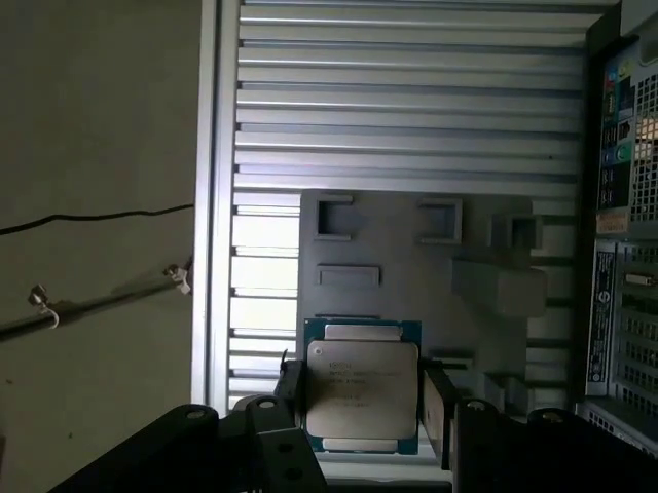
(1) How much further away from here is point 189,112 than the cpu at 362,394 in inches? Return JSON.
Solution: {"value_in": 42.0}
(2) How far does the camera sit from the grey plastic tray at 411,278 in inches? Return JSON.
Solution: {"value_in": 15.0}
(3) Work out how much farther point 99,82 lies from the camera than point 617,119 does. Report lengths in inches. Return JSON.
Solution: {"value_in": 35.0}
